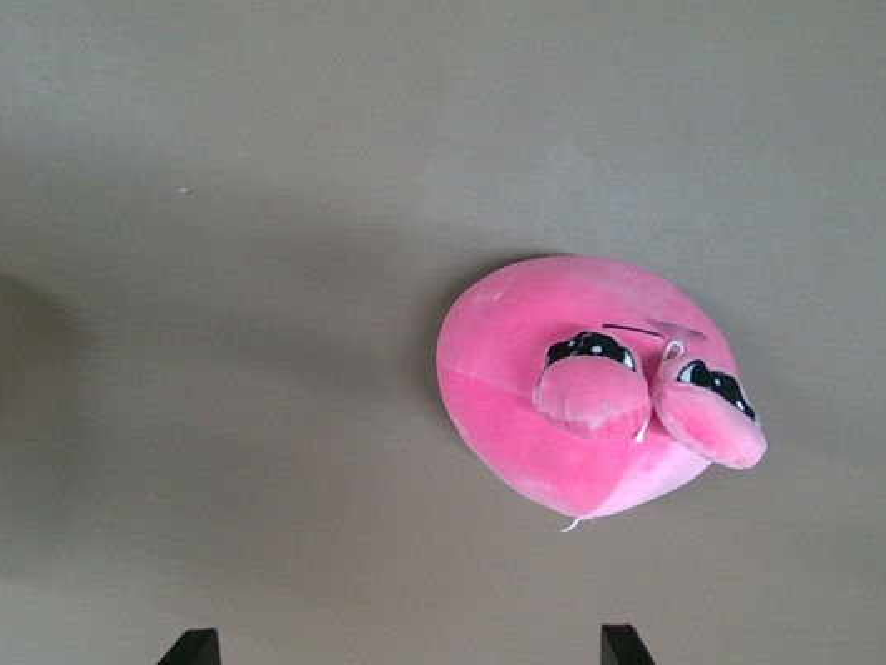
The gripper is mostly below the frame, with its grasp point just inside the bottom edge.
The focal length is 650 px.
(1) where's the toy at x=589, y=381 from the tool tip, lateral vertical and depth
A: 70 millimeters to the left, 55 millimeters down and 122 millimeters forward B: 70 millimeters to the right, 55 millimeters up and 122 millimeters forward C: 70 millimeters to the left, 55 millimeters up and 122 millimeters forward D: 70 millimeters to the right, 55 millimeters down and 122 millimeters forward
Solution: B: 70 millimeters to the right, 55 millimeters up and 122 millimeters forward
